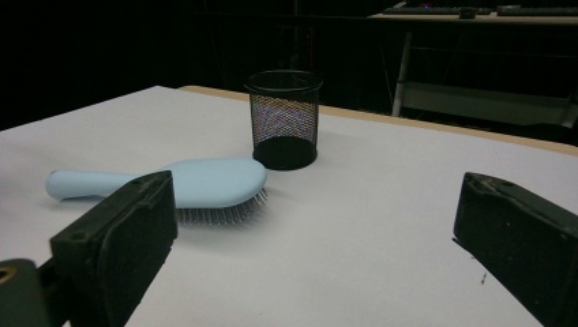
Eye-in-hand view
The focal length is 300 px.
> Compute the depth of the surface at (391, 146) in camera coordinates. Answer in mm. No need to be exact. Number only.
400
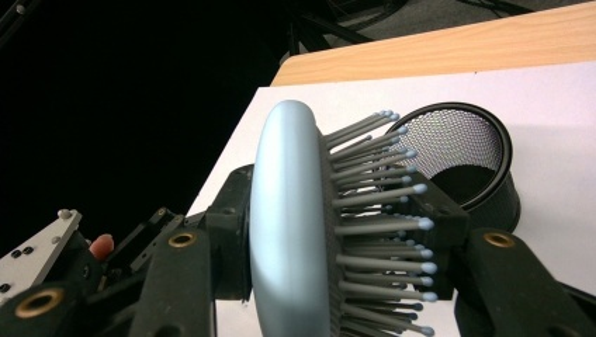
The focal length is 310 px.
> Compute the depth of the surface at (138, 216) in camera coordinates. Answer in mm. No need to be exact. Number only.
1102
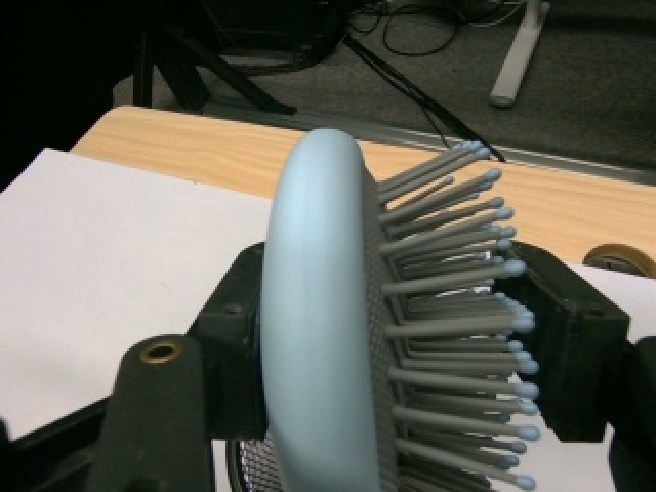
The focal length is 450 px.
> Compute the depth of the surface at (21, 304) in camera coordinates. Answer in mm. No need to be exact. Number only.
369
